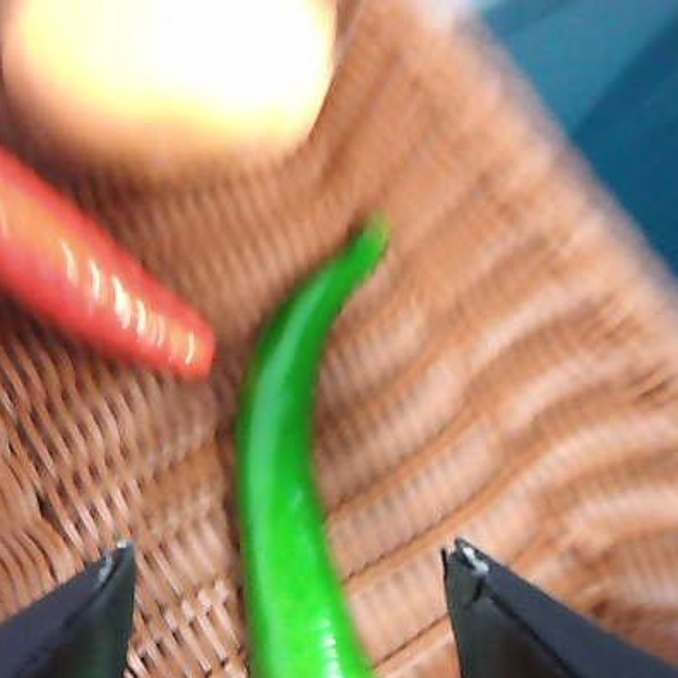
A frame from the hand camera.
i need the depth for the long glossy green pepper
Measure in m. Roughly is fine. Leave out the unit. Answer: 0.20
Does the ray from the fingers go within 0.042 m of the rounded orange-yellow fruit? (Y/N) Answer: N.
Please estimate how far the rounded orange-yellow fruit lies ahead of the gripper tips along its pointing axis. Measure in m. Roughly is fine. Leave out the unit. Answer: 0.11
